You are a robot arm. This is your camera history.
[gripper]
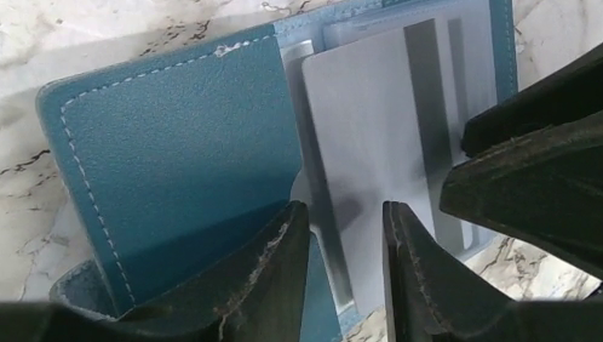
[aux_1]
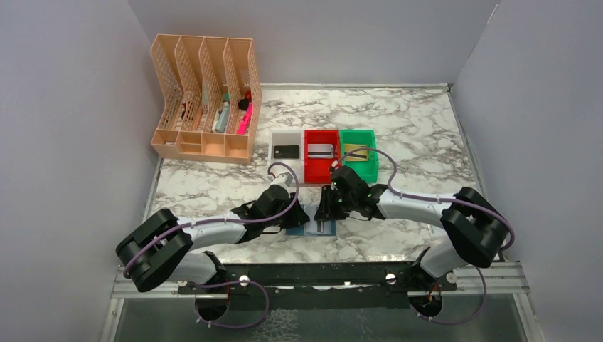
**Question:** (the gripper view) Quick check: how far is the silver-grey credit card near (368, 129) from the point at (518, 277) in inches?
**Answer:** 5

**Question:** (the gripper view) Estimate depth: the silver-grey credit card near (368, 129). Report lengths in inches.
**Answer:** 6

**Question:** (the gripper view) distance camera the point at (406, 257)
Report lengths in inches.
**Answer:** 4

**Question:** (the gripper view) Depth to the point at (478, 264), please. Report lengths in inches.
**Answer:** 9

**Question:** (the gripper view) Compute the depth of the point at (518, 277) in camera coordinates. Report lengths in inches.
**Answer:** 9

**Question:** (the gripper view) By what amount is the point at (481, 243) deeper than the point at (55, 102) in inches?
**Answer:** 3

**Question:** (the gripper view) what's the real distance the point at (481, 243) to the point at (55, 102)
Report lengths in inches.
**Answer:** 6

